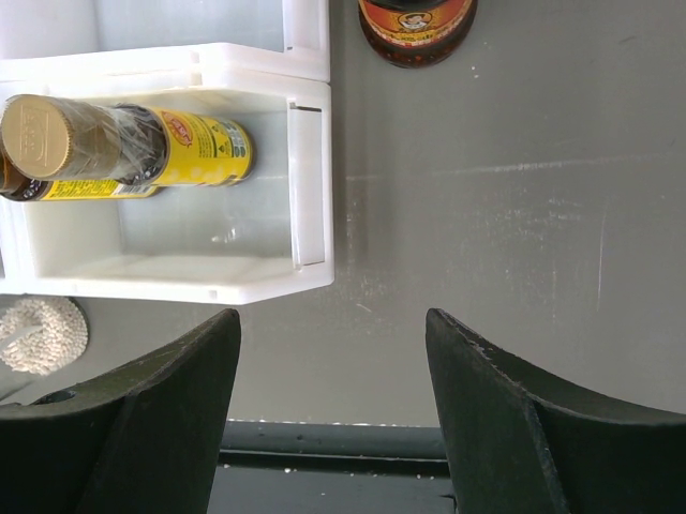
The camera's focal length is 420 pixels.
depth at the red-lidded bottle at (418, 21): 18 cm
nearest to cam (point (183, 90)|point (362, 274)): Point (183, 90)
estimated 3D distance, the red-lidded bottle at (418, 21) to point (183, 90): 12 cm
farther item, point (489, 479) vs point (402, 226): Point (402, 226)
range delta point (261, 455) minus point (513, 483): 27 cm
